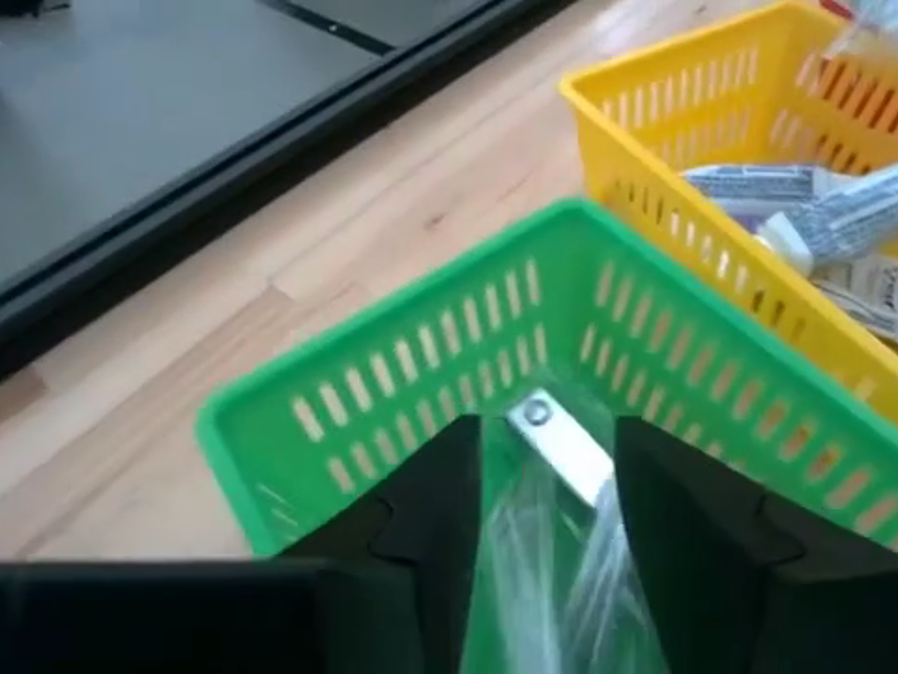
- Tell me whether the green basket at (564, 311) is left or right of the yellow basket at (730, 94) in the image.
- Left.
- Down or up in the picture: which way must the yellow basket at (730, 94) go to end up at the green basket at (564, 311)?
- Down.
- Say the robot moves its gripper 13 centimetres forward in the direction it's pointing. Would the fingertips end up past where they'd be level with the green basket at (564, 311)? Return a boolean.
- True
